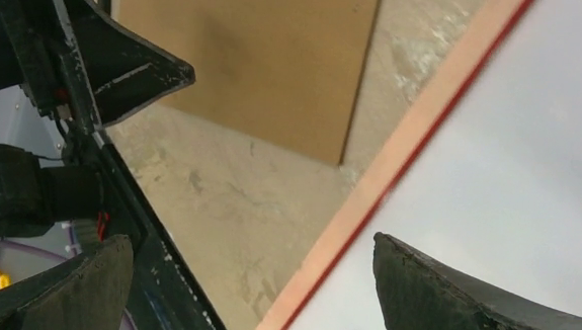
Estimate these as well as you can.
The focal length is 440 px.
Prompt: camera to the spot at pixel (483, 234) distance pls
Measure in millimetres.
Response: 243 millimetres.

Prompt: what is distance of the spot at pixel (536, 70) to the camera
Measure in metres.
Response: 0.224 metres.

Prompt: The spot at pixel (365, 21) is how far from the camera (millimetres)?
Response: 277 millimetres.

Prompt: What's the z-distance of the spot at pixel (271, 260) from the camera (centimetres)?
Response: 34.1 centimetres.

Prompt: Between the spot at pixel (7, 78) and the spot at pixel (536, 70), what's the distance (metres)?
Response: 0.283 metres.

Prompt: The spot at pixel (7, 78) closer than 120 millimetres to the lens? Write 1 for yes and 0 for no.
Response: 0

